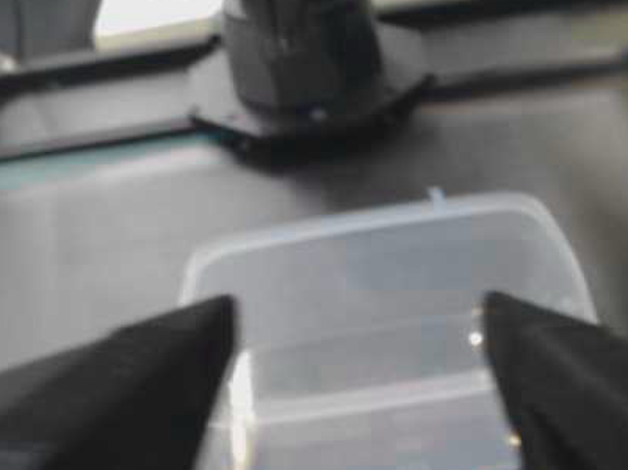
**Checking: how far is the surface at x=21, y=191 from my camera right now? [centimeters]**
It's roughly 77.2 centimeters from the lens.

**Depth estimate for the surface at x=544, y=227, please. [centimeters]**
About 54.3 centimeters from the camera.

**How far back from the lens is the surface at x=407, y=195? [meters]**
Somewhere near 0.703 meters.

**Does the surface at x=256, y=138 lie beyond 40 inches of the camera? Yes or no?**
No.

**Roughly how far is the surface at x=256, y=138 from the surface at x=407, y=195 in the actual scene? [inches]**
Around 5.1 inches.

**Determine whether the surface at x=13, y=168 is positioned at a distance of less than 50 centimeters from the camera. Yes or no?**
No.

